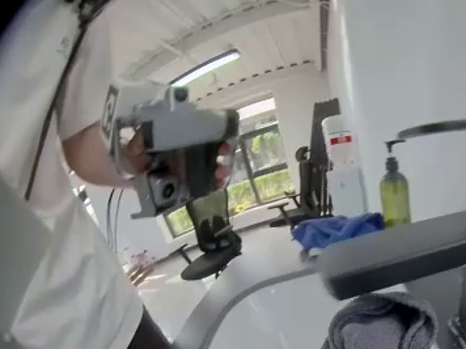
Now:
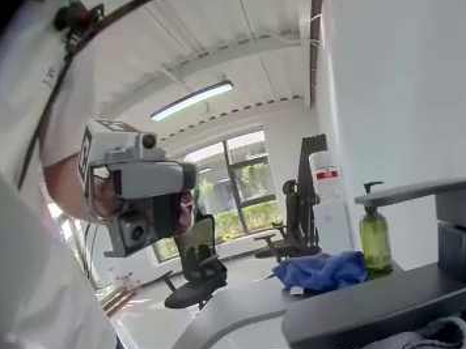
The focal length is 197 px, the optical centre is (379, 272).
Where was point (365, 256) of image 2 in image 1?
[385, 218]
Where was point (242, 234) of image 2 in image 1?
[255, 205]
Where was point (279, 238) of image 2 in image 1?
[292, 207]
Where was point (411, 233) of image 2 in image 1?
[430, 197]
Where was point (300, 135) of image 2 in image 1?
[312, 100]
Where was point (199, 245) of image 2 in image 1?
[213, 216]
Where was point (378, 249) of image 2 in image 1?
[398, 210]
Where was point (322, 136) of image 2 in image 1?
[335, 100]
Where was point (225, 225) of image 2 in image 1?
[237, 196]
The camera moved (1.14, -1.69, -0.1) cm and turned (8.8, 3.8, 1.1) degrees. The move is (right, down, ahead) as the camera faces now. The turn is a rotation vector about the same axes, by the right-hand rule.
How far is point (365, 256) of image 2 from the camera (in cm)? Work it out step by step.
Match in image 1: (385, 218)
Lens distortion: small
Corrected for the turn = (385, 218) rotated by (-8.8, -3.8, -1.1) degrees = (371, 249)
Shift in y = 249 - 256 = -7 px, too small to triangulate
Estimated depth: about 41.5 cm
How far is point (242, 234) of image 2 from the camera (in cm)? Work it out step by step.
Match in image 1: (255, 205)
Lens distortion: too large to triangulate
Estimated depth: about 373.4 cm
